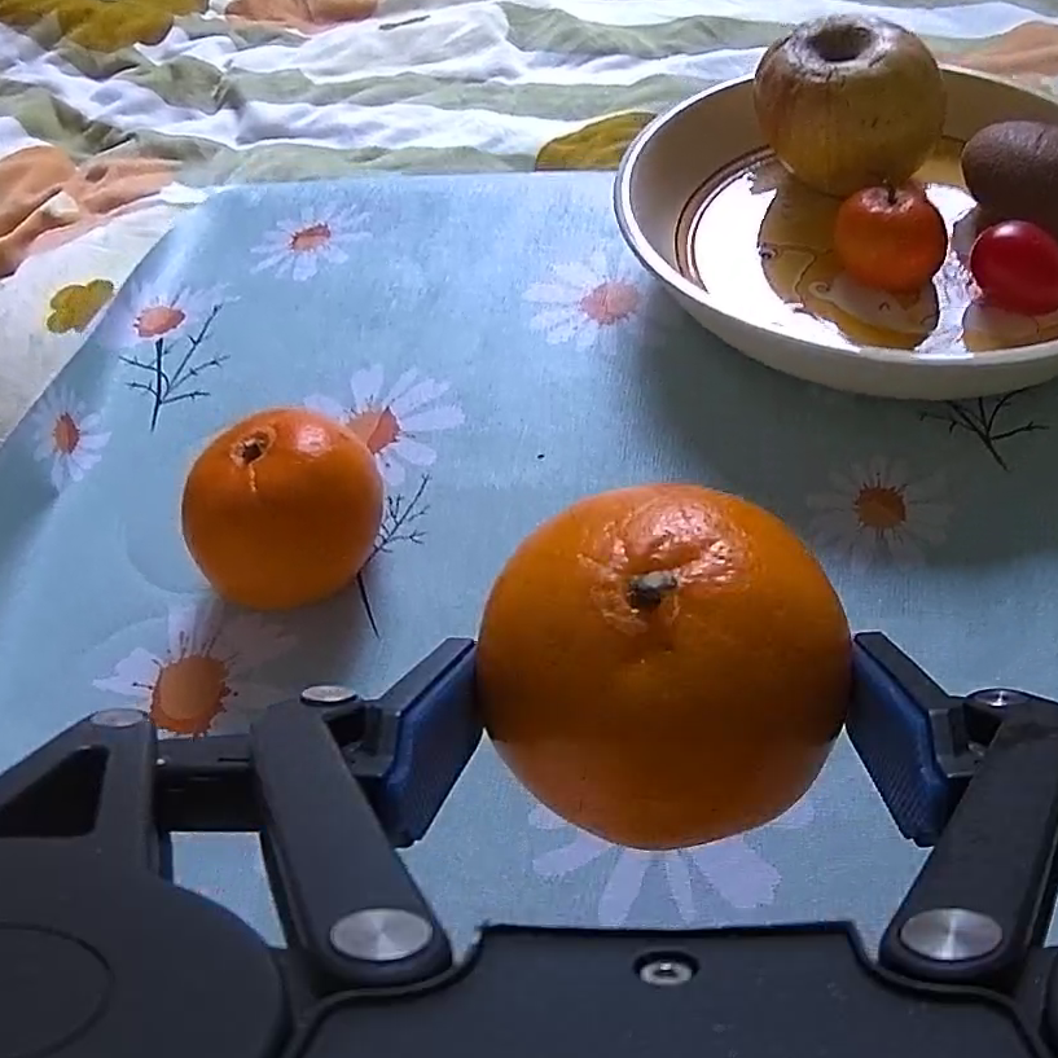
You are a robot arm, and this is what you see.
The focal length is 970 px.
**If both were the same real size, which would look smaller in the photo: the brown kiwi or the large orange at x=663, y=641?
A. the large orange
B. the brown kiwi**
B

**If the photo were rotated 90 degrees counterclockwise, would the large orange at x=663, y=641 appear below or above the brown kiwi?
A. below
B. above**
A

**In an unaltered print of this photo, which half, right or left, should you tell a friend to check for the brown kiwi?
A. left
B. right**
B

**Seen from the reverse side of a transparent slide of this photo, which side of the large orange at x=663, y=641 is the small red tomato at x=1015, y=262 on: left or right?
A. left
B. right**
A

